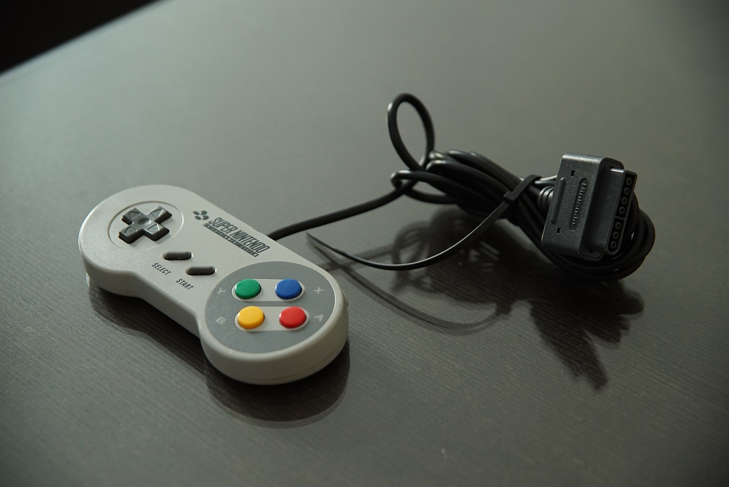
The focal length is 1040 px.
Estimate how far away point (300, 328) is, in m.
0.43
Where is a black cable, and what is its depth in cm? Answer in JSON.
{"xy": [484, 201], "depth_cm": 50.3}
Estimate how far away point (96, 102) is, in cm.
62.7
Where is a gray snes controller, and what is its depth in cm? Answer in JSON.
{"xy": [216, 281], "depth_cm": 45.1}
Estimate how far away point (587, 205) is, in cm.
45.0
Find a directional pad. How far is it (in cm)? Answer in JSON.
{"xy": [144, 224], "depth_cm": 48.0}
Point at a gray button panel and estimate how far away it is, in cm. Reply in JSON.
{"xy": [270, 309], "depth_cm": 43.8}
